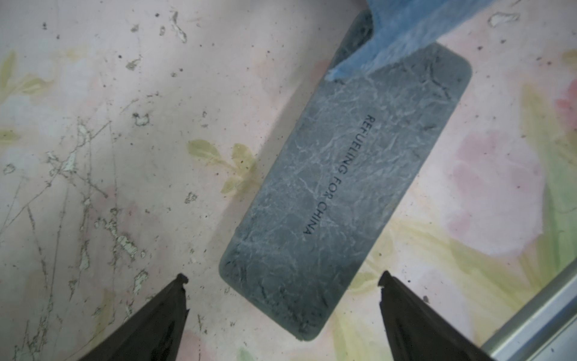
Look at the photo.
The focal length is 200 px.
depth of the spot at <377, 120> 4.1 in
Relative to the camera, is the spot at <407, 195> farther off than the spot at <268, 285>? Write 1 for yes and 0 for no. 1
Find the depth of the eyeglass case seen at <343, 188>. 4.1 in
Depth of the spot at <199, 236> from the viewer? 5.7 in
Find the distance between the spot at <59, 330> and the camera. 6.0 in
